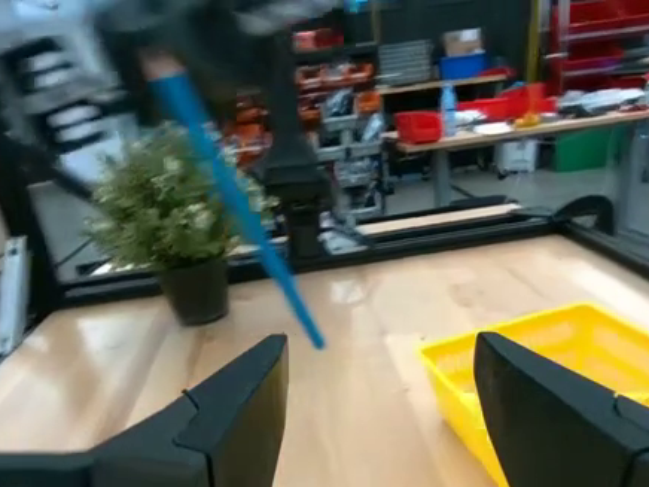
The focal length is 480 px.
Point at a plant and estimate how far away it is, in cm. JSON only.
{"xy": [161, 228], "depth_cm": 47.8}
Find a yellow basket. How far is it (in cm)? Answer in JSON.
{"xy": [575, 334], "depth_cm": 37.6}
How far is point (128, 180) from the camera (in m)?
0.479
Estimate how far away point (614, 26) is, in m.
3.813
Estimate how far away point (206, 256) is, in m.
0.509
